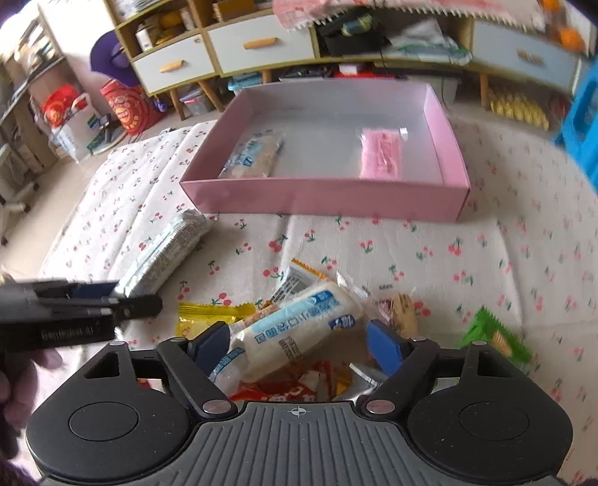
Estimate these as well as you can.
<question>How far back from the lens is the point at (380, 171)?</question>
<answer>~0.221 m</answer>
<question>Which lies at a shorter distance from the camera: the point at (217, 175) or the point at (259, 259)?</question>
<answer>The point at (259, 259)</answer>
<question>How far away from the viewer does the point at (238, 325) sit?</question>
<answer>~0.162 m</answer>
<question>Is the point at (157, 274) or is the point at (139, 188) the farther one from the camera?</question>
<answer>The point at (139, 188)</answer>
